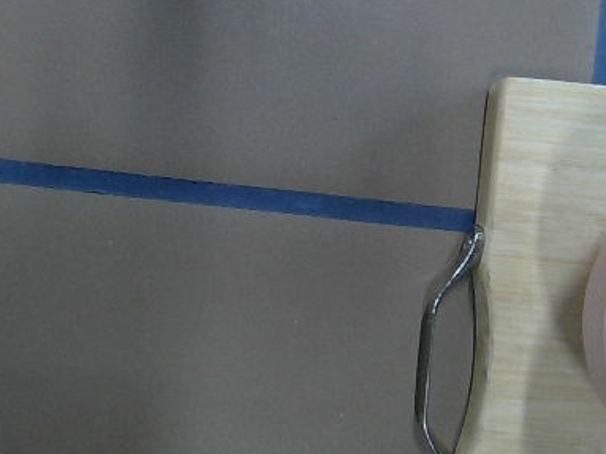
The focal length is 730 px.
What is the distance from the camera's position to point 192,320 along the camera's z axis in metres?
0.306

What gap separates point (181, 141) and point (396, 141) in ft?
0.300

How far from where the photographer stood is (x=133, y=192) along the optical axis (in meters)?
0.304

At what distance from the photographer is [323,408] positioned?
1.023 ft

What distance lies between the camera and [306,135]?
1.027ft

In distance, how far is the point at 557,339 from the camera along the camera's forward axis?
0.308m

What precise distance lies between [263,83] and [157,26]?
0.165 ft

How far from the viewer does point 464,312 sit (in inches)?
12.56

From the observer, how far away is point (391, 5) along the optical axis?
12.53 inches

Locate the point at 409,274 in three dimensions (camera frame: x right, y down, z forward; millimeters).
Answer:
(45, 20, 317)

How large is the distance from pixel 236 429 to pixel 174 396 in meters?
0.030

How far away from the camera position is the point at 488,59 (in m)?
0.323

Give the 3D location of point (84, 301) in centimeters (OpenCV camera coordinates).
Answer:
(-9.2, 3.1, 30.1)

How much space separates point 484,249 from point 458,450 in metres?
0.086
